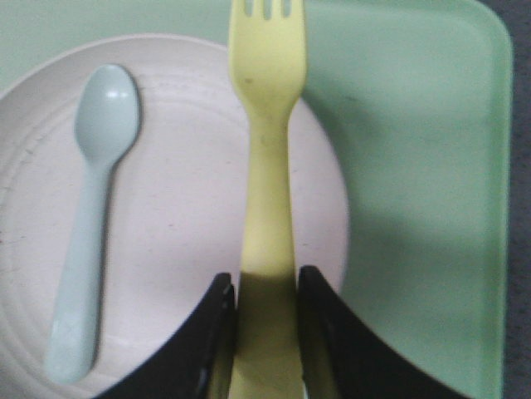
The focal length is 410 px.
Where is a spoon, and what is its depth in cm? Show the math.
Position in the image: (90, 207)
Edge pixels: (75, 381), (115, 65)
Apparent size = √((115 - 75)² + (381 - 65)²) = 319 px
Actual size ≈ 16.5 cm
Depth = focal length · actual size / apparent size = 410 · 16.5 / 319 = 21.2 cm
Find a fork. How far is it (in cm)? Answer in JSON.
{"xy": [267, 149], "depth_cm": 12.4}
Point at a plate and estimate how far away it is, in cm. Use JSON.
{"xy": [182, 249], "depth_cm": 21.6}
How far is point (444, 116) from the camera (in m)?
0.231
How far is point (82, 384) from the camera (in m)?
0.203
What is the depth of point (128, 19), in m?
0.247
